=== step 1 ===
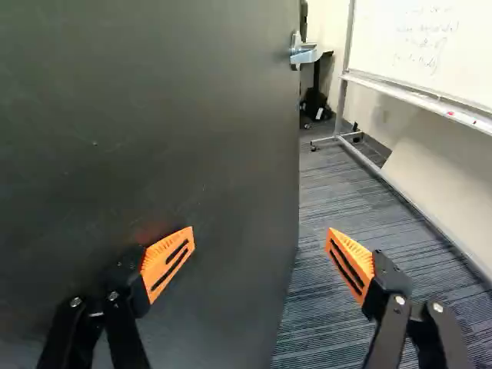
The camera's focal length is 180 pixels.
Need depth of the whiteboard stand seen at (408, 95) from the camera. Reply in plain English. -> Estimated at 96.2 cm.
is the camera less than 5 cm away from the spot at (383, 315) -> No.
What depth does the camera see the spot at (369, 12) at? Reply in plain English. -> 115.7 cm.
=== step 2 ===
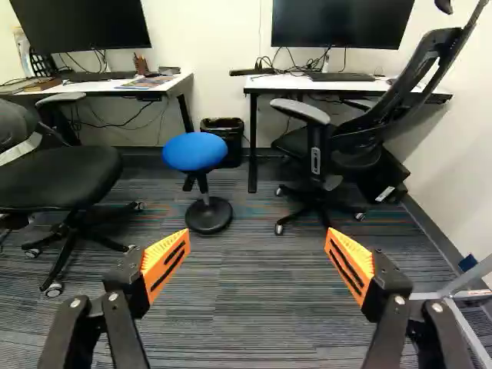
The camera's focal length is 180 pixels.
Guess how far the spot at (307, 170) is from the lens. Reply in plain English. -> It's 87.9 cm away.
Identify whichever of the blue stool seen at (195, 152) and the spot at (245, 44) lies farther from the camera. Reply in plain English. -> The spot at (245, 44) is more distant.
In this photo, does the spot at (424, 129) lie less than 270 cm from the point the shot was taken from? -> Yes.
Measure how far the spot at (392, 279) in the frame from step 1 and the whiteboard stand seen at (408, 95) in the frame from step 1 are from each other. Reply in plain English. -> It comes to 126.5 cm.
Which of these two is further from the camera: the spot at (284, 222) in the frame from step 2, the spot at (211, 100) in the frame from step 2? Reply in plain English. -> The spot at (211, 100) in the frame from step 2 is the farther one.
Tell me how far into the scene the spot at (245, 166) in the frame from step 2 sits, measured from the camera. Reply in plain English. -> That's 178.6 cm.
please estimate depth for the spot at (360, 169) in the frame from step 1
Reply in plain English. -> Looks like 158.7 cm.
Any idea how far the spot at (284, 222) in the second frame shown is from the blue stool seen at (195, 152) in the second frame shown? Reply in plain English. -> Somewhere around 69.6 cm.
